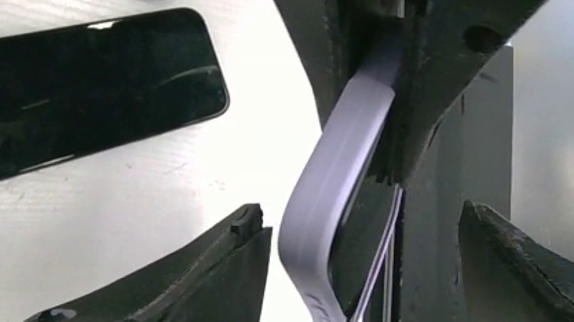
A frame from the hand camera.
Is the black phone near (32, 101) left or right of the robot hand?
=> left
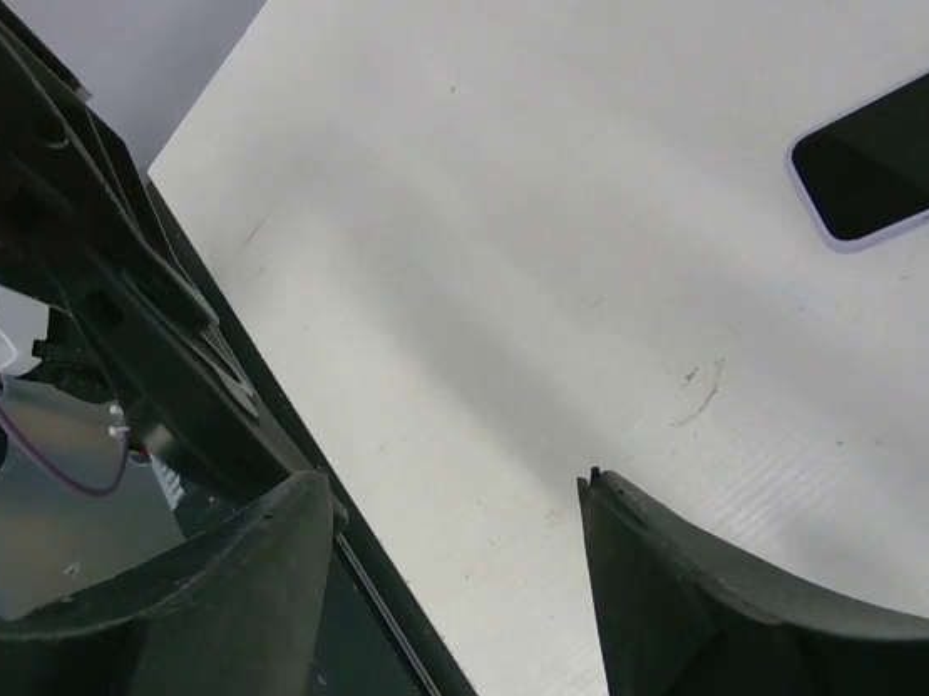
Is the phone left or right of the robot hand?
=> right
